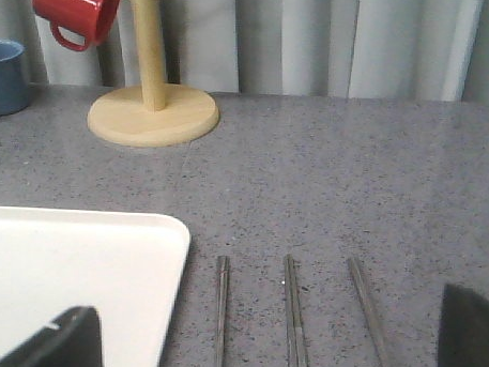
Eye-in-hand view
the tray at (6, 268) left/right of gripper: left
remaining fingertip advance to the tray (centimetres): 25
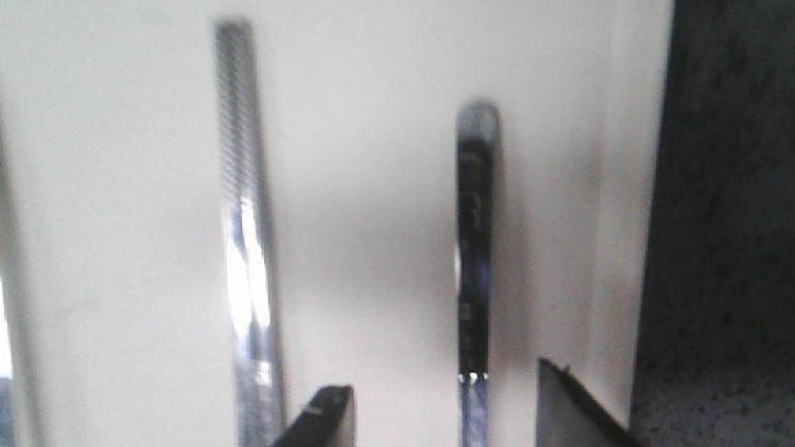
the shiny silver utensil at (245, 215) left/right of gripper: left
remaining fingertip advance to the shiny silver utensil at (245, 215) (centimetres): 5
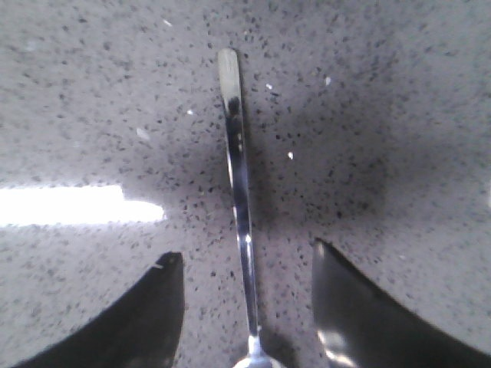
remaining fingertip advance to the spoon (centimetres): 7
